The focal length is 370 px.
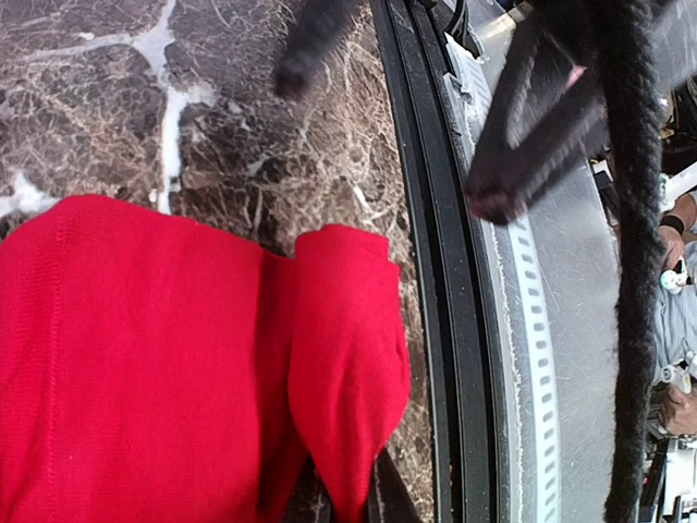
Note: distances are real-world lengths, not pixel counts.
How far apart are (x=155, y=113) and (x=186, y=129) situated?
11mm

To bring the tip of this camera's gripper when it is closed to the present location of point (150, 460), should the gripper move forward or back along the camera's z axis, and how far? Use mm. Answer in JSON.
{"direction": "back", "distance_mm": 24}

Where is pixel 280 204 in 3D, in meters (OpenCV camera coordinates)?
(-0.019, -0.018, 0.115)

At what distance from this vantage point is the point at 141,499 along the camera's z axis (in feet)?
0.204

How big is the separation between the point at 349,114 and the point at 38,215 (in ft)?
0.401

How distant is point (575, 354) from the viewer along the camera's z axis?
23.7 centimetres

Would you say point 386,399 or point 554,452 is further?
point 554,452

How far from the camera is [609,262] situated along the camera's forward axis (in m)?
0.406

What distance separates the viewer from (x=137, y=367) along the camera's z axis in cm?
7.2

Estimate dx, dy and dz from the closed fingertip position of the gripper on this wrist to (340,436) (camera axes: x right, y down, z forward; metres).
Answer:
(-0.002, -0.015, -0.017)

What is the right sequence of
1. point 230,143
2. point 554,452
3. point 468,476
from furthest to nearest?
point 554,452 > point 468,476 > point 230,143

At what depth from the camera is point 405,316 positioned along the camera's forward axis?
136 millimetres

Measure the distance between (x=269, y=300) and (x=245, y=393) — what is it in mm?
26

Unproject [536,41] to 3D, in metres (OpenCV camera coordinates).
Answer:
(0.045, -0.051, 0.067)

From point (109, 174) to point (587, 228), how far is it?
1.447ft

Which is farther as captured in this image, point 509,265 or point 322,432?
point 509,265

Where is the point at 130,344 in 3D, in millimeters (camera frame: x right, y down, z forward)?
(-46, 18, 72)

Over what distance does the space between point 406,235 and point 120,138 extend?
110mm

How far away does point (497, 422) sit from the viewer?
157mm

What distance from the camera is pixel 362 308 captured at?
90 mm

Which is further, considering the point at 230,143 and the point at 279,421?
the point at 230,143

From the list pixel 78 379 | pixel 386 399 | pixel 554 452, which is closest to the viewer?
pixel 78 379

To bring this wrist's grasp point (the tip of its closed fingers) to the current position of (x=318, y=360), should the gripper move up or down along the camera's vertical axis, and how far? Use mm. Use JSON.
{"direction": "up", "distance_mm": 30}

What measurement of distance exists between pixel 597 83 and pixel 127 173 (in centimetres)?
10.6

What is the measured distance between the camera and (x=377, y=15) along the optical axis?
0.200m

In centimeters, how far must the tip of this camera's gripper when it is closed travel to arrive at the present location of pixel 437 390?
5.9

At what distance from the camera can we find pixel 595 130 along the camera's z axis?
4.9 centimetres
